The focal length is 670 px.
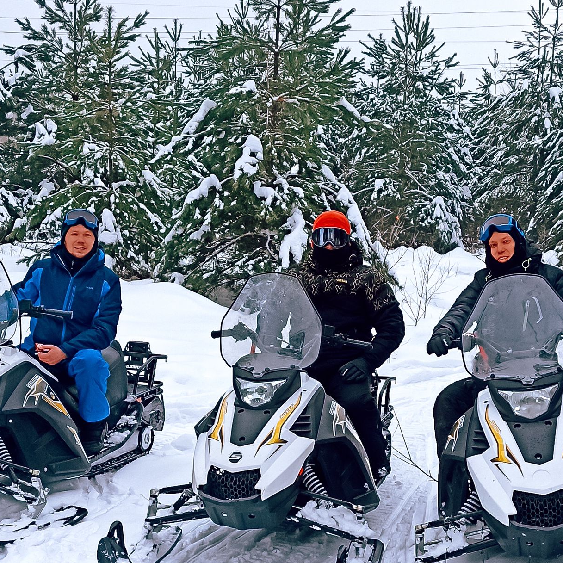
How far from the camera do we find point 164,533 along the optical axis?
11.3 feet

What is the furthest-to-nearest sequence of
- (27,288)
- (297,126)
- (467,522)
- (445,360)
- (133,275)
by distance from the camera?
(133,275) > (297,126) > (445,360) > (27,288) > (467,522)

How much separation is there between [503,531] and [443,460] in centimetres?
57

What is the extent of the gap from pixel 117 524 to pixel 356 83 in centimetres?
959

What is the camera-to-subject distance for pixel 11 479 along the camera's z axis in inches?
148

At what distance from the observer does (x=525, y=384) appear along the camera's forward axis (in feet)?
10.1

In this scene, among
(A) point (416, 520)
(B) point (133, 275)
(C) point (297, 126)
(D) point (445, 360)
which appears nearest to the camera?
(A) point (416, 520)

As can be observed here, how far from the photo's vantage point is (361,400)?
12.6 feet

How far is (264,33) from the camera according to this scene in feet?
37.2

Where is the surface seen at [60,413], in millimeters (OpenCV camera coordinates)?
(-1366, 815, 4102)

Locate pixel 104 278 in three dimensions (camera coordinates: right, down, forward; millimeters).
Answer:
(-1240, -21, 4698)

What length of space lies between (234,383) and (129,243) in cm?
940

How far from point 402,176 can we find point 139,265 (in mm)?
11677

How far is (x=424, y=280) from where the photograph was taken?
1275 cm

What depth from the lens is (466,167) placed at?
2695cm

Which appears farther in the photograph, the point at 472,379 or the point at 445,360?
the point at 445,360

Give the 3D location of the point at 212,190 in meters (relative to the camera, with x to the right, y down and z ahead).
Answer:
(-1.11, -1.46, 10.84)

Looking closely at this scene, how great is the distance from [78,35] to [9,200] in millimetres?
4409

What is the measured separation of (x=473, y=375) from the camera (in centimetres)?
332

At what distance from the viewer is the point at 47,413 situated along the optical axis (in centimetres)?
399

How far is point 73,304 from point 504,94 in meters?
25.3

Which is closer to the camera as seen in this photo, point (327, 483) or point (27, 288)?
point (327, 483)

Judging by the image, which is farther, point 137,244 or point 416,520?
point 137,244
